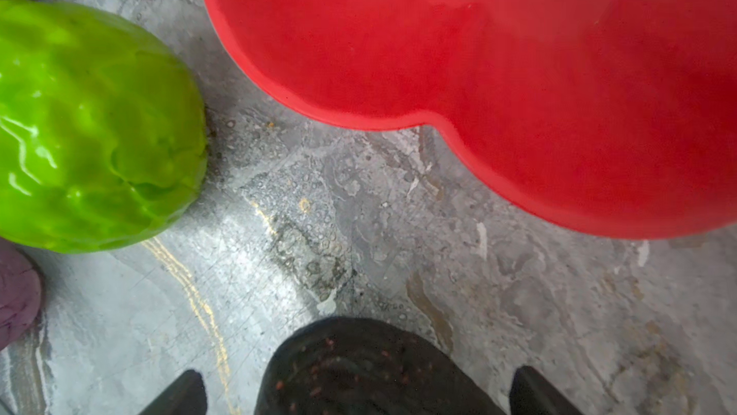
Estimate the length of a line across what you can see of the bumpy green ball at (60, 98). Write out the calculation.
Real span ~ 6.7 cm
Opposite edges: (29, 245), (81, 6)
Span in pixels = sqrt((81 - 29)**2 + (245 - 6)**2) = 245 px
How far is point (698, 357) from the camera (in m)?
0.120
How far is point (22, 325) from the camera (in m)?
0.151
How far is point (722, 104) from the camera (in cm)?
8.9
